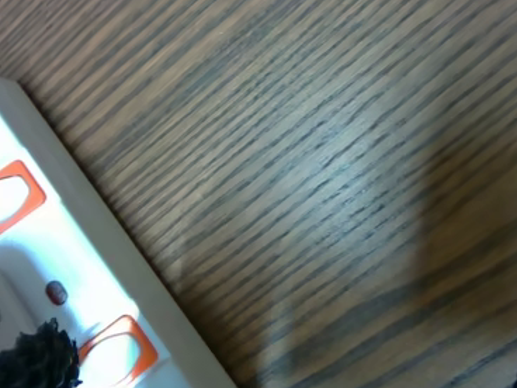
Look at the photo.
Give the vertical distance between the gripper's pointing direction and the red switch at pixel 2,203 in the hand-mounted camera view.
Target offset 1.5 centimeters up.
How far away along the pointing direction is the red switch at pixel 2,203 from the gripper fingertips?
It's 4.3 centimeters.
Does the red switch at pixel 2,203 sit on the left-hand side of the gripper in this picture?
Yep
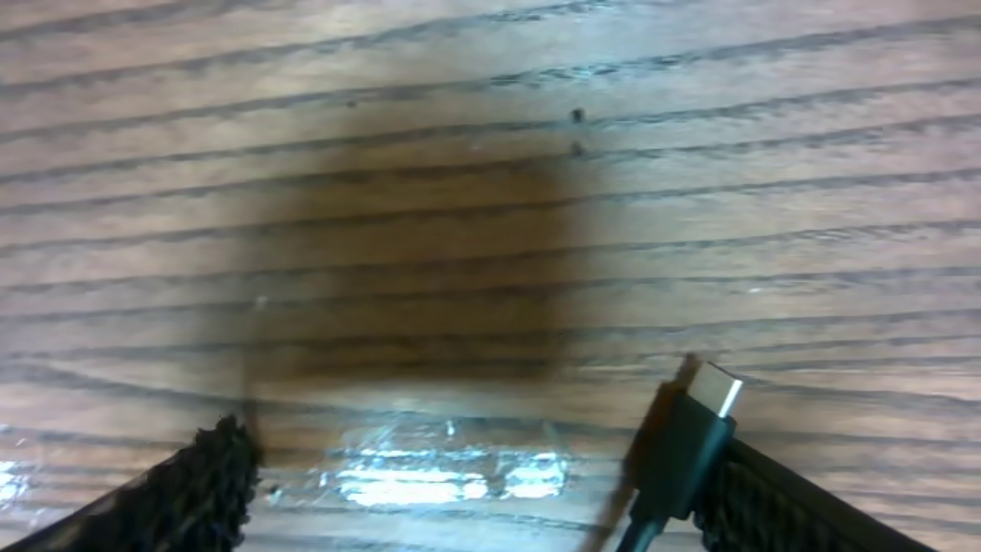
Give the vertical distance between the gripper's pointing direction and the charger at pixel 684,451 in the hand-mounted camera view.
Target offset 0.2 centimeters up.
Does the charger at pixel 684,451 sit on the left-hand side of the gripper in this picture?
Nope
